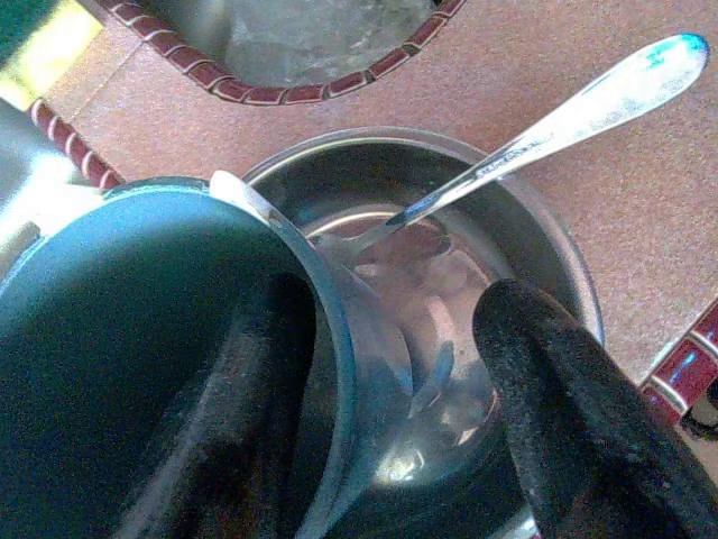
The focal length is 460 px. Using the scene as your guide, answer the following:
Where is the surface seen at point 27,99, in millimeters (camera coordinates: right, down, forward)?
(-192, -96, 259)

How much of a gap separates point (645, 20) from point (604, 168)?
0.062 meters

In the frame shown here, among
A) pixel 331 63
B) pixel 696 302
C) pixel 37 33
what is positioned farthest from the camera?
pixel 331 63

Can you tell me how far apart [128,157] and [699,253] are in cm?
25.4

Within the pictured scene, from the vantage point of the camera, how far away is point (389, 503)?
0.149 m

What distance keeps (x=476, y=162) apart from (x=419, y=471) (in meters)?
0.104

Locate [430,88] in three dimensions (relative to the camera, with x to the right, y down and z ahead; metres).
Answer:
(0.029, -0.075, 0.190)

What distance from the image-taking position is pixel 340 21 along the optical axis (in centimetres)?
39.2

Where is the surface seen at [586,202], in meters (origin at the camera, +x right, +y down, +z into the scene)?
(0.081, -0.023, 0.162)

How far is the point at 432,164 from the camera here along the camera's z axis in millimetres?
157

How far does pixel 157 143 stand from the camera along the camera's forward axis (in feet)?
0.755

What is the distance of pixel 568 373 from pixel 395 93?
6.45 inches

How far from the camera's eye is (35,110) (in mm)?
264

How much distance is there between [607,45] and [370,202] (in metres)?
0.110

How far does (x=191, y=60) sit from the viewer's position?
0.241 m

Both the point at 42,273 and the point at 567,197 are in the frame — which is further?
the point at 567,197

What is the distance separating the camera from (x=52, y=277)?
0.084 metres

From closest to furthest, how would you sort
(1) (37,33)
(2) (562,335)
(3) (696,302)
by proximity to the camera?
(2) (562,335), (3) (696,302), (1) (37,33)

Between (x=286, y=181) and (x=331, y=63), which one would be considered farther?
(x=331, y=63)

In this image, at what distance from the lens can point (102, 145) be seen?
24.2 cm

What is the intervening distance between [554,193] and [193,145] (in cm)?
16.7

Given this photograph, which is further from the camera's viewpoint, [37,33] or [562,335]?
[37,33]

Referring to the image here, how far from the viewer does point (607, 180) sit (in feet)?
0.531
